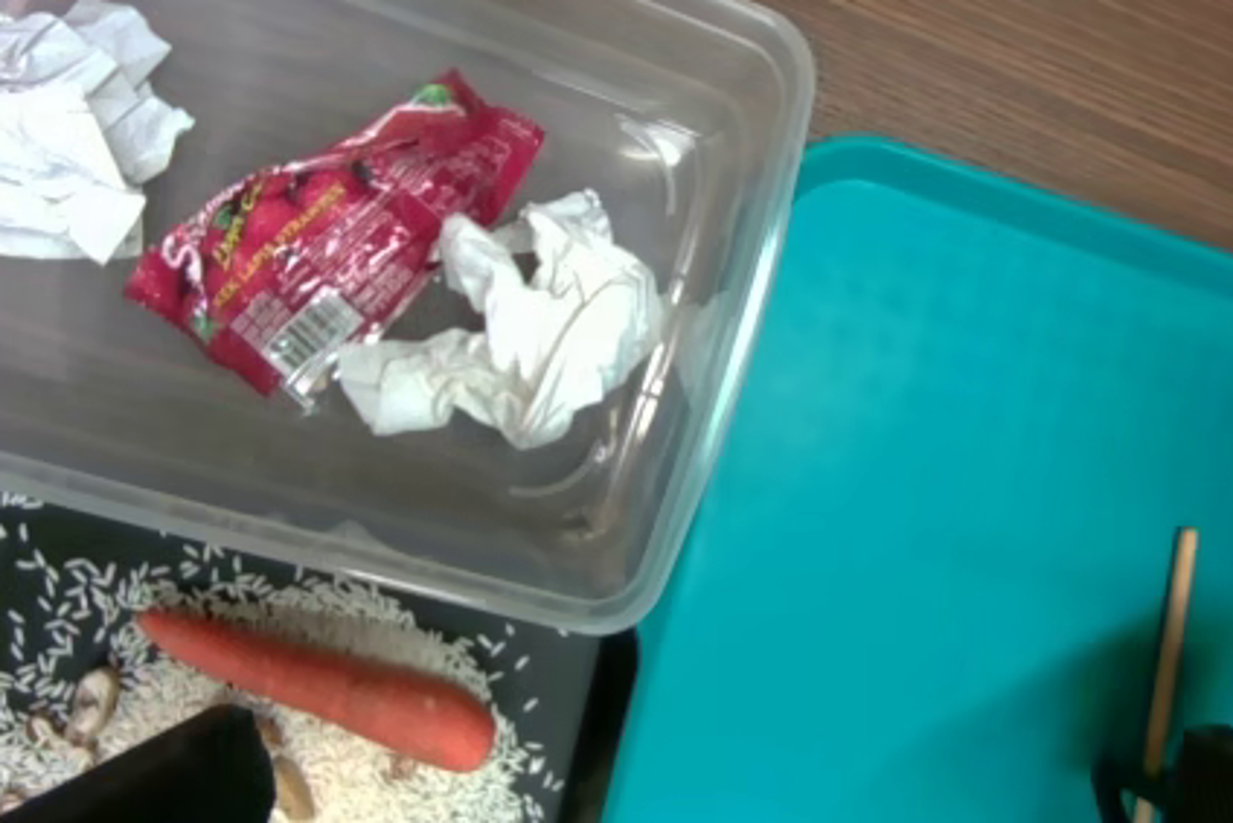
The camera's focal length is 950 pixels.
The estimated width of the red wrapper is 6 cm.
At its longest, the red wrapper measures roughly 12 cm.
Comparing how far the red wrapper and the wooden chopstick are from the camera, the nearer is the red wrapper.
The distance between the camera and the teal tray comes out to 40 cm.
